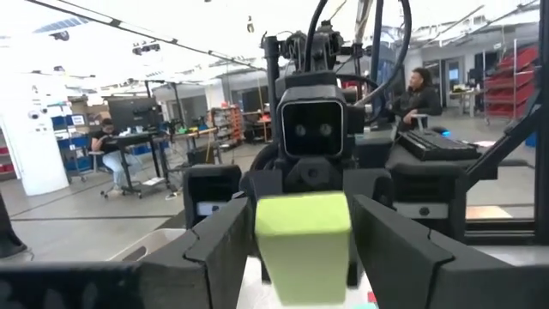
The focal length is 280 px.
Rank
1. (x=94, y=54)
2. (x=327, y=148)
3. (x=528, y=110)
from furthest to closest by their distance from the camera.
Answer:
1. (x=94, y=54)
2. (x=528, y=110)
3. (x=327, y=148)

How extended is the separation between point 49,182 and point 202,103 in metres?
3.23

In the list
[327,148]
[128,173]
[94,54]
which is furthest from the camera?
[94,54]

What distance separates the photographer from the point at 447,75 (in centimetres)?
544.1

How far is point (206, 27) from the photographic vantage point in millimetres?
5067

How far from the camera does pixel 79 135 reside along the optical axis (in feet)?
17.60

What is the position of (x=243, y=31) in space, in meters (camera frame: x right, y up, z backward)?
(-0.666, 2.468, -5.441)

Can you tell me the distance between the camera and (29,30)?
176.58 inches

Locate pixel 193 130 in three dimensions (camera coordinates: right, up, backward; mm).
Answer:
(-1662, 534, -5520)

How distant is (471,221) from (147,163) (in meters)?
5.79

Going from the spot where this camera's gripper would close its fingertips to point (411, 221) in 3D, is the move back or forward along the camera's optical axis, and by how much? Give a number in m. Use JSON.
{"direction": "back", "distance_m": 0.029}

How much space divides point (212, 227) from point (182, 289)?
0.03 metres

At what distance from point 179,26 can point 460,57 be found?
17.503 ft

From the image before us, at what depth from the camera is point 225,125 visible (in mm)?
6013

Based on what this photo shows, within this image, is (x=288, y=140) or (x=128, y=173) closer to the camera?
(x=288, y=140)

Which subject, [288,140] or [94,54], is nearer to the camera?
[288,140]

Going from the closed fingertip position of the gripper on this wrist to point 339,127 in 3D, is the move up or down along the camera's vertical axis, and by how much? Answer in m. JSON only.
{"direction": "up", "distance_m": 0.041}

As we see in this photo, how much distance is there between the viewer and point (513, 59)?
4945 millimetres

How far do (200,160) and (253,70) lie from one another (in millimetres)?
2423

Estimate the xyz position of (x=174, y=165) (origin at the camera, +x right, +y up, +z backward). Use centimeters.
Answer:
(-195.0, -15.8, -528.0)

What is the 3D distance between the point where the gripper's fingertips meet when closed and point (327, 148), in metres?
0.11

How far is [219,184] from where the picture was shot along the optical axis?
0.668 ft

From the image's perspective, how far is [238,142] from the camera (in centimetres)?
619.8

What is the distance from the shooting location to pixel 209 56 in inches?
229.00

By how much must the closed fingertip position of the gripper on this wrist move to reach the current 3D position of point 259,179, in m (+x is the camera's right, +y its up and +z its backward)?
(-0.022, 0.004, -0.078)

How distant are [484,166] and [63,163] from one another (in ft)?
21.62
